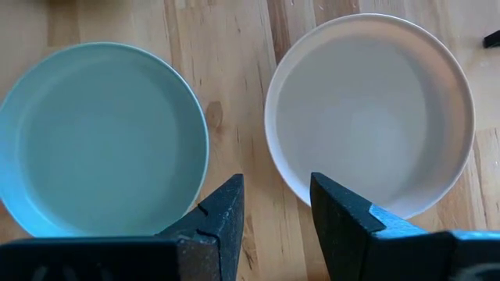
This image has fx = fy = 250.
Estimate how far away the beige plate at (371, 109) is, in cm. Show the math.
True span ≈ 19.6 cm
Edge pixels: (266, 98), (474, 128)
Span in pixels = √((474 - 266)² + (128 - 98)²) = 210 px
Distance = focal length · true span / span in pixels = 250 · 19.6 / 210 = 23.3 cm
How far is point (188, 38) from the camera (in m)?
0.24
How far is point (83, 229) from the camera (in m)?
0.23
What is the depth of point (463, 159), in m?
0.23
